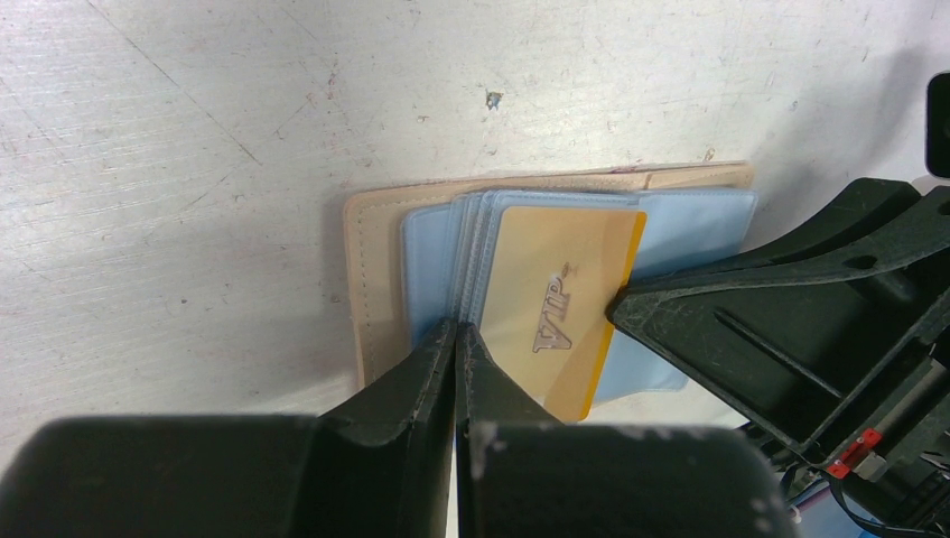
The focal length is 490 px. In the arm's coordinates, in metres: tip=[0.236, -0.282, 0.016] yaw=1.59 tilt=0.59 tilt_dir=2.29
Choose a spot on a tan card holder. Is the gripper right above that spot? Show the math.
Tan card holder: pixel (376, 280)
Where the gripper would land: (444, 315)
Offset right in the picture ≈ -0.021 m
Offset up in the picture ≈ 0.019 m
Picture right, in the arm's axes = (cos(yaw), sin(yaw)) = (cos(1.59), sin(1.59)) = (-0.019, 1.000)
Picture up, in the arm's axes = (-sin(yaw), cos(yaw)) = (-1.000, -0.019)
Move = offset right × picture right + offset up × picture up = -0.021 × (-0.019, 1.000) + 0.019 × (-1.000, -0.019) = (-0.019, -0.021) m
Target = tip + move = (0.236, -0.282) + (-0.019, -0.021) = (0.217, -0.303) m
Length of the move = √((-0.019)² + (-0.021)²) = 0.028 m
Lined up (within 0.02 m)? 0.028 ≥ 0.02, so no
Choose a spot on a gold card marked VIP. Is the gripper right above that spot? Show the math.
Gold card marked VIP: pixel (560, 303)
Where the gripper would land: (444, 315)
Offset right in the picture ≈ 0.039 m
Offset up in the picture ≈ -0.001 m
Picture right, in the arm's axes = (cos(yaw), sin(yaw)) = (cos(1.59), sin(1.59)) = (-0.019, 1.000)
Picture up, in the arm's axes = (-sin(yaw), cos(yaw)) = (-1.000, -0.019)
Move = offset right × picture right + offset up × picture up = 0.039 × (-0.019, 1.000) + (-0.001) × (-1.000, -0.019) = (0.000, 0.039) m
Target = tip + move = (0.236, -0.282) + (0.000, 0.039) = (0.236, -0.243) m
Length of the move = √(0.000² + 0.039²) = 0.039 m
Lined up (within 0.02 m)? 0.039 ≥ 0.02, so no
